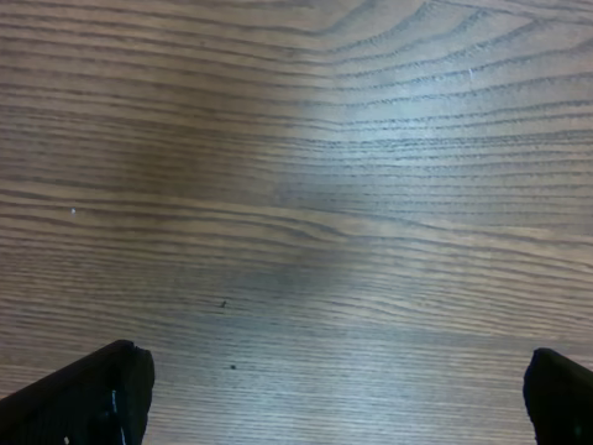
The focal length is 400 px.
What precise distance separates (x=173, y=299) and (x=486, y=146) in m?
0.208

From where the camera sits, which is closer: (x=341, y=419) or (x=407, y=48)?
(x=407, y=48)

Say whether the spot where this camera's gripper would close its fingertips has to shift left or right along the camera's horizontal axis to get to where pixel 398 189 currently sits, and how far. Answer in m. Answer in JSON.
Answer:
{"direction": "right", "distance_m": 0.052}

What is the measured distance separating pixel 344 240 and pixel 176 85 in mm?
127

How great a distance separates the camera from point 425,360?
0.834 feet

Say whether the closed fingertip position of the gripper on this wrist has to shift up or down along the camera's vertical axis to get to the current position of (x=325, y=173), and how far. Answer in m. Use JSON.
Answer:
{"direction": "up", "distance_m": 0.062}

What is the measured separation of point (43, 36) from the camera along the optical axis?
222mm

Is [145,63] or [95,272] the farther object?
[95,272]

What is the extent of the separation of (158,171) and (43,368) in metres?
0.144

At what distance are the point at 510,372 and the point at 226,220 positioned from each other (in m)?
0.211

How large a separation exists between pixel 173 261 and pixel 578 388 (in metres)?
0.214

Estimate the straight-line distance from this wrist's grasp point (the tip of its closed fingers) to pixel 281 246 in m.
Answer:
0.148

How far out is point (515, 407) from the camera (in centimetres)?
26.1

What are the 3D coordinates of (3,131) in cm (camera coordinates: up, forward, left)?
(4.9, 23.2, 15.9)

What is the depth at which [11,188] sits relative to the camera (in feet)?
0.781

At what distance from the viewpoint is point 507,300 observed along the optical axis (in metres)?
0.245

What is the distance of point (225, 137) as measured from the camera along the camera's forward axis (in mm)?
229

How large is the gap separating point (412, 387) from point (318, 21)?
0.231 meters

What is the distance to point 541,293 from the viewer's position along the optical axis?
244 mm

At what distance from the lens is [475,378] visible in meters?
0.256

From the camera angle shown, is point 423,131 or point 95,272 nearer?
point 423,131

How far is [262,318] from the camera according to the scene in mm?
250

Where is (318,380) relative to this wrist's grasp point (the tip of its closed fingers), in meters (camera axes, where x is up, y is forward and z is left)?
(-0.068, 0.163, -0.006)

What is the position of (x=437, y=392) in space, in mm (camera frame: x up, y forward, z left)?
(-113, 259, -94)

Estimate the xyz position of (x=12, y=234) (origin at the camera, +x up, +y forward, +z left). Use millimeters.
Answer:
(-7, 243, 161)
